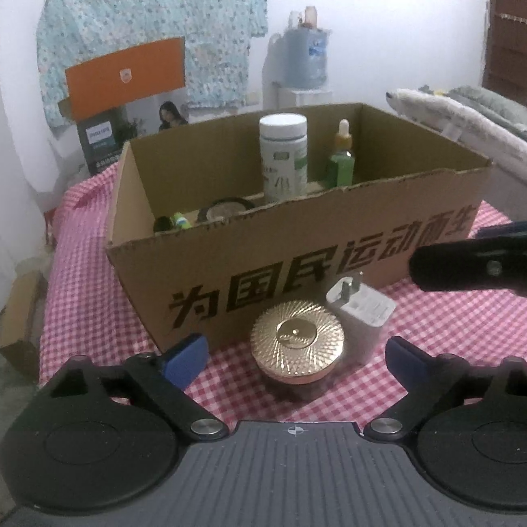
> I'd like the distance from the camera to the pink checked cloth near [92, 319]. Tell me briefly.
0.237 metres.
> how wide the gold-lidded jar near [296, 337] is? Tell me briefly.
0.056 metres or so.
